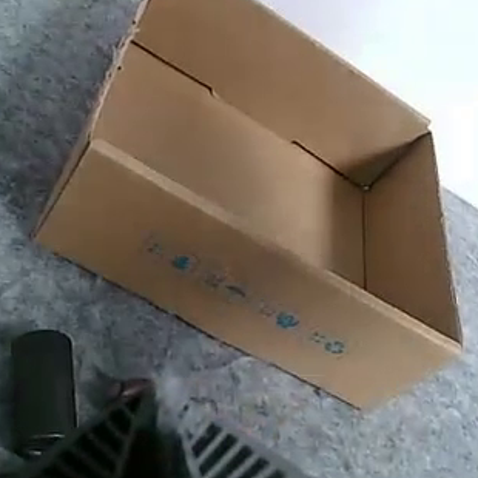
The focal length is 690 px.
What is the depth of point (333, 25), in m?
0.383
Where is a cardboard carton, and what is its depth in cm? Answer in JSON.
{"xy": [249, 184], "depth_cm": 32.7}
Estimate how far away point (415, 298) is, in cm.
29.1
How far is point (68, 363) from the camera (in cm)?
20.2
